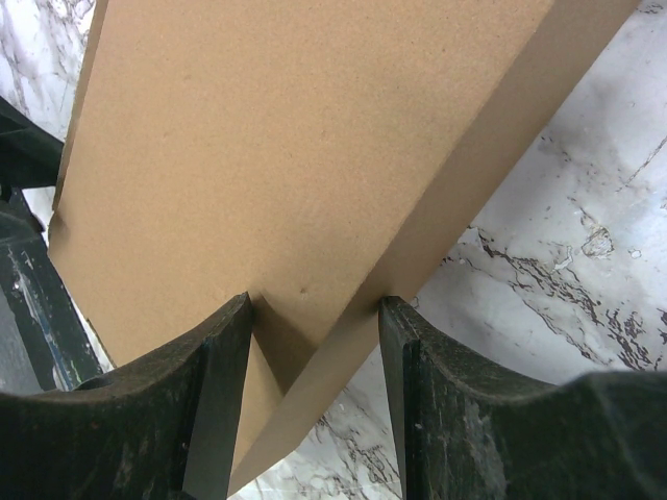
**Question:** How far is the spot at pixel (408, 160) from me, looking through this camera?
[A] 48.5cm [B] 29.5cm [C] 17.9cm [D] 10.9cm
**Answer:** [D] 10.9cm

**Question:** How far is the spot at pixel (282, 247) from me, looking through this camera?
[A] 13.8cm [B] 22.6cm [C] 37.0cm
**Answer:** [A] 13.8cm

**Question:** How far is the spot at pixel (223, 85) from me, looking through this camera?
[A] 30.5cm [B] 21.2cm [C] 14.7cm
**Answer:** [C] 14.7cm

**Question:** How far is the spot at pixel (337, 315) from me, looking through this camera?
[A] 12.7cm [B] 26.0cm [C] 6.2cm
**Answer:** [A] 12.7cm

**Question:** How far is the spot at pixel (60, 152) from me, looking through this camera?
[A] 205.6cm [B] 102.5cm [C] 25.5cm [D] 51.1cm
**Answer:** [C] 25.5cm

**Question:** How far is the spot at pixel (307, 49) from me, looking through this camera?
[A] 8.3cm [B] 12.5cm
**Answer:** [B] 12.5cm

